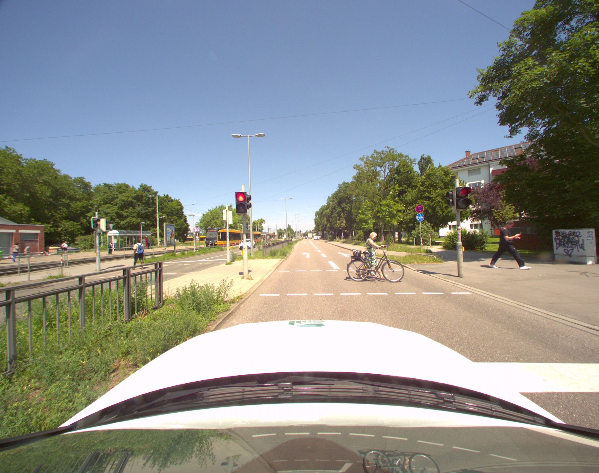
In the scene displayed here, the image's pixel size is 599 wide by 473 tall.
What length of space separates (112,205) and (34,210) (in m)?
16.2

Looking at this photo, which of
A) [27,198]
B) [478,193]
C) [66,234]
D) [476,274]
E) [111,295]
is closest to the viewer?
[111,295]

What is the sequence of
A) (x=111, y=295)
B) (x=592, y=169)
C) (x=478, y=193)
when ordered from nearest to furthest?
(x=111, y=295)
(x=592, y=169)
(x=478, y=193)

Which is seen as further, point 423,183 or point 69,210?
point 69,210

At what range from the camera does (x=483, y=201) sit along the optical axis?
1177 inches

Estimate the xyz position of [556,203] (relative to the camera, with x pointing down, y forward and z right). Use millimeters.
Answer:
(-1560, 11309, 12736)

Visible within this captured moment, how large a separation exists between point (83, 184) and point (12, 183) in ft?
76.1

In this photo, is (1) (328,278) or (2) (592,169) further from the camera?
(2) (592,169)

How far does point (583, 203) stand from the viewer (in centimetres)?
967

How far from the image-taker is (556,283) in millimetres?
6081

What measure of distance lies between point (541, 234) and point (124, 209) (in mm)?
67105

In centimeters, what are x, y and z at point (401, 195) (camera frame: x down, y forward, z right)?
(-635, 3631, 1591)

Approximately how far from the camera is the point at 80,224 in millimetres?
63791

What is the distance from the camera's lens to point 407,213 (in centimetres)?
3290

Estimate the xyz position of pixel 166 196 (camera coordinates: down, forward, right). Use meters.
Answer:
(-12.54, 72.89, -44.60)

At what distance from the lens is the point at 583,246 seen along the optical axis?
29.0ft

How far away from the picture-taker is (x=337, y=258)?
14.9m

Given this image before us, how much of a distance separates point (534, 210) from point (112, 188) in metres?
72.9

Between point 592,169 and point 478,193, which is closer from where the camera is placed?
point 592,169

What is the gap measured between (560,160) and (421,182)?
19.2 m

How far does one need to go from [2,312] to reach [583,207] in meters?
19.8

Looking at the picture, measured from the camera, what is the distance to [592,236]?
32.7 feet

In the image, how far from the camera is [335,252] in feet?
68.0
